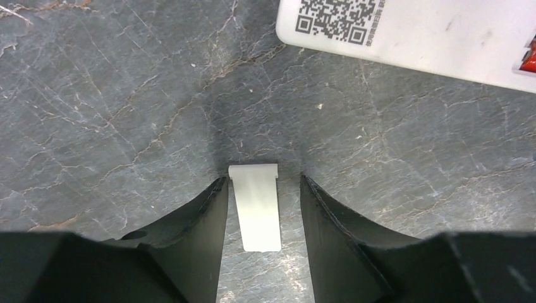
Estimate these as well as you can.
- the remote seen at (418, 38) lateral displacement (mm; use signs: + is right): 56
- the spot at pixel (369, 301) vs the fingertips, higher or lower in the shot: lower
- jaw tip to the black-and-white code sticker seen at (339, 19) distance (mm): 88
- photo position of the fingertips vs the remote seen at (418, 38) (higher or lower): lower
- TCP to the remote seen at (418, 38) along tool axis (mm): 12
